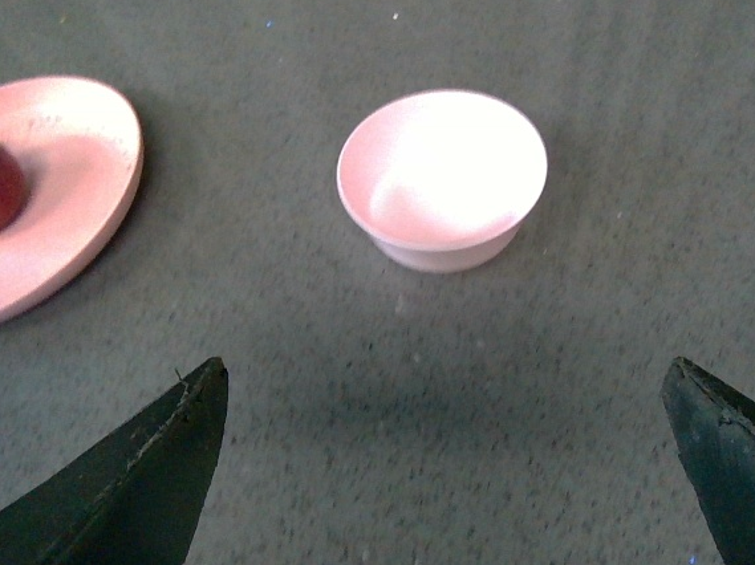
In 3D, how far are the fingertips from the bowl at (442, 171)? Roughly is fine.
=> 27 centimeters
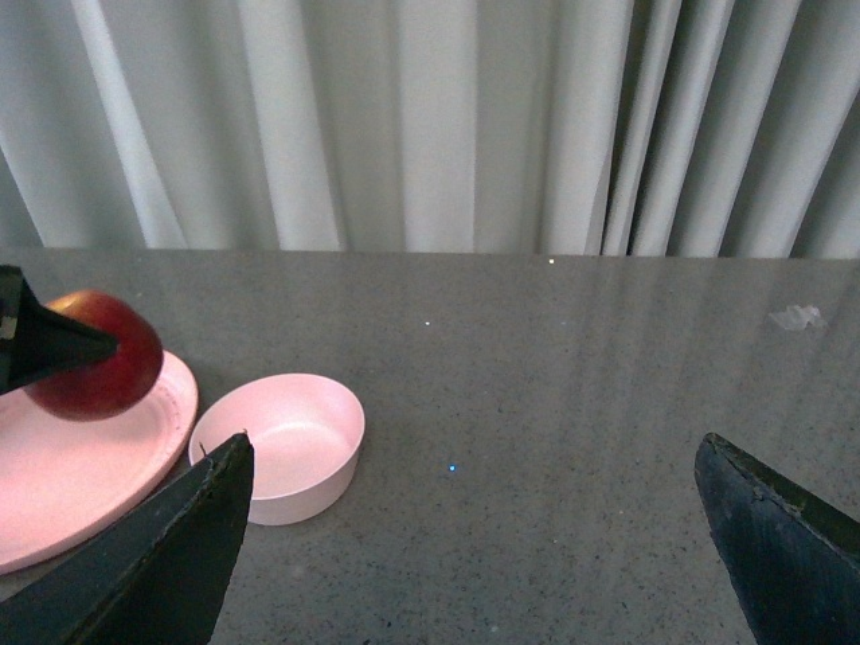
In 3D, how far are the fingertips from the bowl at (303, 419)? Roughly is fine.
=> 36 centimeters
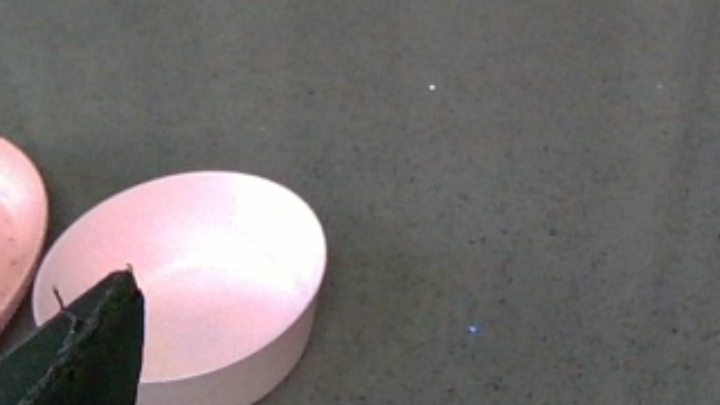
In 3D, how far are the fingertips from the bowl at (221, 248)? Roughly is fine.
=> 36 centimeters
